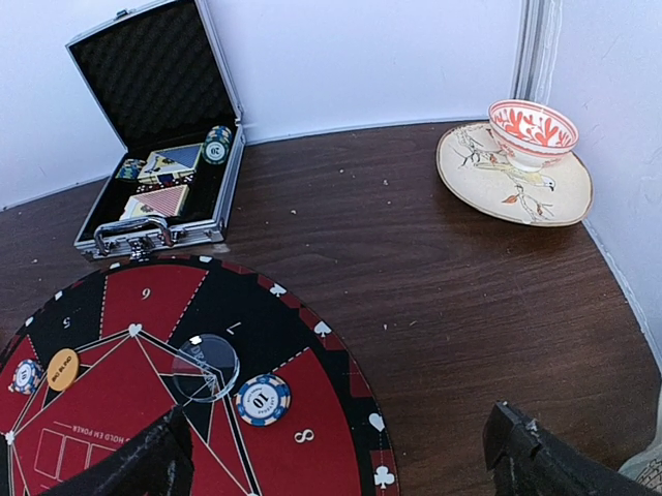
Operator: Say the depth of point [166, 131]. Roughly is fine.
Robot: Its depth is about 476 millimetres.
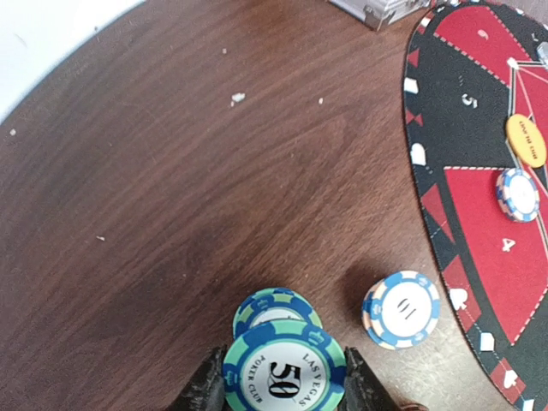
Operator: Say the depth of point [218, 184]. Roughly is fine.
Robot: Its depth is about 166 millimetres.
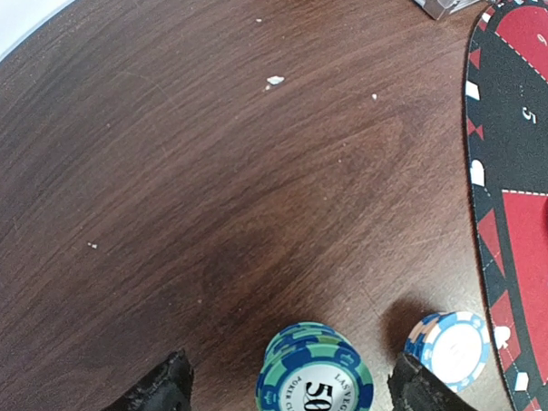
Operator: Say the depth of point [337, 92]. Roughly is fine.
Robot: Its depth is about 155 millimetres.
